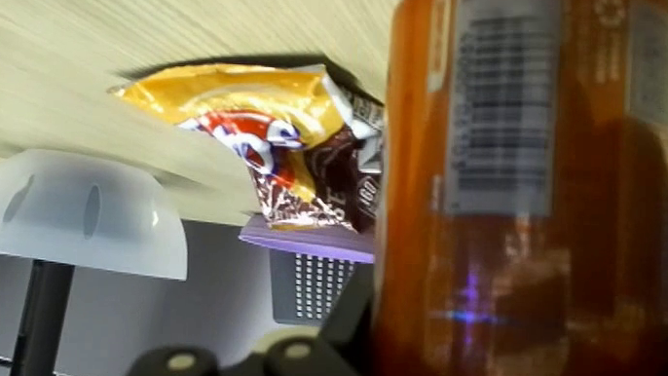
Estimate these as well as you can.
From where the camera sits, does the point at <158, 78> lie nearer than the point at <563, 371>? Answer yes or no. Answer: No
Where along the depth axis is the point at <9, 22>, counting from the camera? Answer in a sentence. Answer: The estimated depth of the point at <9, 22> from the camera is 263 millimetres.
What distance is the orange soda can at <529, 99> from the camera at? Answer in a sentence. Answer: The orange soda can at <529, 99> sits 119 millimetres from the camera.
Tell me if the point at <98, 222> is nearer to the camera than 300 millimetres. Answer yes or no. Answer: No
Distance between the point at <563, 371> and the orange soda can at <529, 99> please
Answer in a sentence. Answer: From the point at <563, 371> to the orange soda can at <529, 99> it is 45 millimetres.
The point at <623, 368> is how far from the camera? Answer in a sentence. Answer: The z-distance from the camera to the point at <623, 368> is 115 millimetres.
